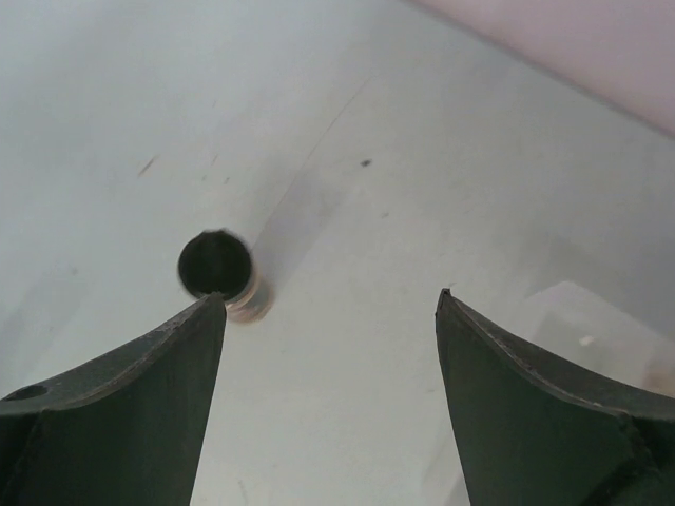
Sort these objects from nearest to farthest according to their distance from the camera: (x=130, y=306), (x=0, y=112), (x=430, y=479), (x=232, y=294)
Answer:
(x=232, y=294), (x=430, y=479), (x=130, y=306), (x=0, y=112)

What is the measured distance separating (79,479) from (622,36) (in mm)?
439

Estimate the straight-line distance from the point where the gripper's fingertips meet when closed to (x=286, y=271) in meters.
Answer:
0.21

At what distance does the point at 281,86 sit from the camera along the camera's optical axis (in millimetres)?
398

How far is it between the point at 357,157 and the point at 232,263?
0.576 feet

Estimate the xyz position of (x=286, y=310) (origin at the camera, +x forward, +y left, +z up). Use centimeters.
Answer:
(34.5, 3.9, -4.4)

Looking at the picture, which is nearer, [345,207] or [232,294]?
[232,294]

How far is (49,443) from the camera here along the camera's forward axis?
2.18 inches

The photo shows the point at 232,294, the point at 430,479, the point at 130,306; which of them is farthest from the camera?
the point at 130,306

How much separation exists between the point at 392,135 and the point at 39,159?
29.7 cm

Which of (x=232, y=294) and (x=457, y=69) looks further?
(x=457, y=69)

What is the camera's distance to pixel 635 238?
0.37 meters

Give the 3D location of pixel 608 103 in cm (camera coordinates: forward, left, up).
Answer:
(40.3, -24.0, 13.3)

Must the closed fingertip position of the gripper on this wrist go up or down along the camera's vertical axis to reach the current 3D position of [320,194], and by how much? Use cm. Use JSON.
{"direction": "up", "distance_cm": 6.5}

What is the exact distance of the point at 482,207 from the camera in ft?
1.22

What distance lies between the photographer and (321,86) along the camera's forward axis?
15.72 inches

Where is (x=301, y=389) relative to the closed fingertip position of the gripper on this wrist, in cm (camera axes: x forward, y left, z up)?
(18.1, 2.4, -8.2)

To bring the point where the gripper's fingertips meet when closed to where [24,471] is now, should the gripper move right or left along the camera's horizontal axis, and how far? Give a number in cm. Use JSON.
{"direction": "left", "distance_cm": 3.5}

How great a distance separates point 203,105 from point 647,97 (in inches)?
14.94

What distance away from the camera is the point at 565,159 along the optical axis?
1.267ft

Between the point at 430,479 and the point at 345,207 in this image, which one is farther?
the point at 345,207

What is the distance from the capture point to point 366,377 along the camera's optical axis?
0.33 m

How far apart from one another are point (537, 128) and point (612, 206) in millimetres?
90

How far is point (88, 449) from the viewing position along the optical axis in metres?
0.06

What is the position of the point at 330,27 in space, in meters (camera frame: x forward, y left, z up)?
(0.416, 0.007, 0.207)

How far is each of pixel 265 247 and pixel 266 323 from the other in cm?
6.0

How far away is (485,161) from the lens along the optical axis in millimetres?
384
